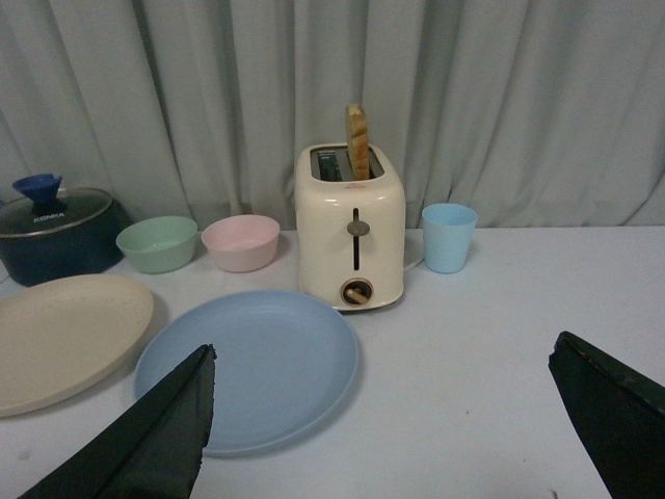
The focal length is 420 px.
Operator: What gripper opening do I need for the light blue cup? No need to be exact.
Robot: about 6 cm
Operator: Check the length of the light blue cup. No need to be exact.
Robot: about 10 cm
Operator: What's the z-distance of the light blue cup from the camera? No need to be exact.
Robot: about 57 cm
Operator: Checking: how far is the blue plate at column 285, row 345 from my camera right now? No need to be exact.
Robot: about 48 cm
